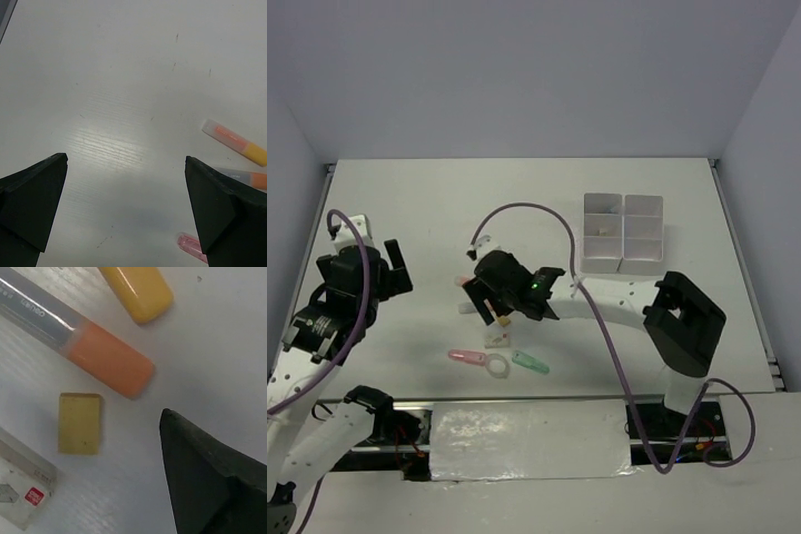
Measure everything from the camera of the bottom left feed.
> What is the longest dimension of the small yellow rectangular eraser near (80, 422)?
3.4 centimeters.
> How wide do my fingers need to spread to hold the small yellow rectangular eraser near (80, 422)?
2.3 centimeters.
